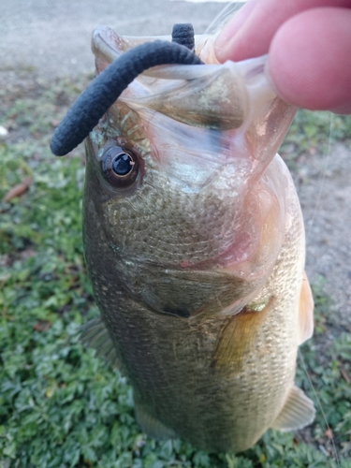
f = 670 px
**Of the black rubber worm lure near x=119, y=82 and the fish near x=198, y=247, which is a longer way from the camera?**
It's the fish.

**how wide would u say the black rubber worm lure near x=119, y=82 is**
0.9 centimeters, roughly.

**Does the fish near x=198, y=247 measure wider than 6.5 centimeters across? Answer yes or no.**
yes

